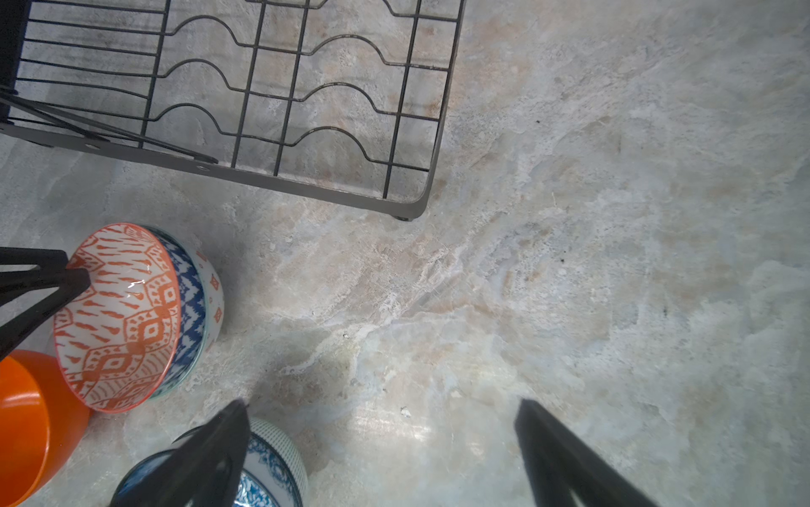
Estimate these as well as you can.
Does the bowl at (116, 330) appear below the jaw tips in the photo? No
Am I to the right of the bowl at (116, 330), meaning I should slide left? Yes
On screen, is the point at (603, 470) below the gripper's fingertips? Yes
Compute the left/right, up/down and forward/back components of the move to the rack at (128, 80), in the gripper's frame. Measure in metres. Left: 0.26 m, then up: 0.11 m, then forward: 0.26 m
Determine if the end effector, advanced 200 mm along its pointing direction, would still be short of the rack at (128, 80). Yes
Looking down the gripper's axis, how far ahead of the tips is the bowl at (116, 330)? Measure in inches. 5 in
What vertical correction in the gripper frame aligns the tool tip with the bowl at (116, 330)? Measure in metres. Down: 0.07 m
